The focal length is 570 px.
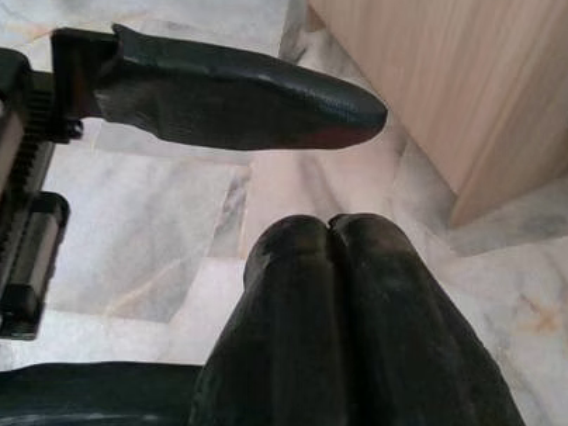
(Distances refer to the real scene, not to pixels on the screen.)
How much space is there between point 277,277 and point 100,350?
910 mm

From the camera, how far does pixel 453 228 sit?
1001 mm

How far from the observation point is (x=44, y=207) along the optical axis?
136mm

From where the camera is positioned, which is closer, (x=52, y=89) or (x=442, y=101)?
(x=52, y=89)

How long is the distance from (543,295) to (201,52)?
0.94m

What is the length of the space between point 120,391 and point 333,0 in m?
1.05

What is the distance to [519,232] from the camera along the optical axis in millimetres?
996

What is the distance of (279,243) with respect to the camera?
0.09 metres

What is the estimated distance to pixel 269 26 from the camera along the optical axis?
123.9 centimetres

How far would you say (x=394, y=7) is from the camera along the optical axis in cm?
86.9

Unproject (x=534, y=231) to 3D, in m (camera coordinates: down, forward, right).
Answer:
(0.033, 0.997, 0.451)

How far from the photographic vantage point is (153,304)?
0.95 meters

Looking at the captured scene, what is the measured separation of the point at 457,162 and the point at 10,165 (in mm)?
838

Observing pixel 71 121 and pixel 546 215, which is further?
pixel 546 215

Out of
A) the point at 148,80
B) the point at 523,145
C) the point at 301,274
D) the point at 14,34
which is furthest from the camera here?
the point at 14,34

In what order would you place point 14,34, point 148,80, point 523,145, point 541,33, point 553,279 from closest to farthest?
point 148,80, point 541,33, point 523,145, point 553,279, point 14,34

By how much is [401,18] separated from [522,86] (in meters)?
0.26

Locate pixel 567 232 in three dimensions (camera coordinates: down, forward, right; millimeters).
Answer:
(36, 994, 510)

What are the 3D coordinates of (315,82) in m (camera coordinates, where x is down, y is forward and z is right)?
(-0.032, 0.139, 0.008)

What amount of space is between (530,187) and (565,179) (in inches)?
3.97

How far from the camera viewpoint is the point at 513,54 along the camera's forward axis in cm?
66.5

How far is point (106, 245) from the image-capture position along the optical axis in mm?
1002

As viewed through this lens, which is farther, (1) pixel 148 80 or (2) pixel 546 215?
(2) pixel 546 215
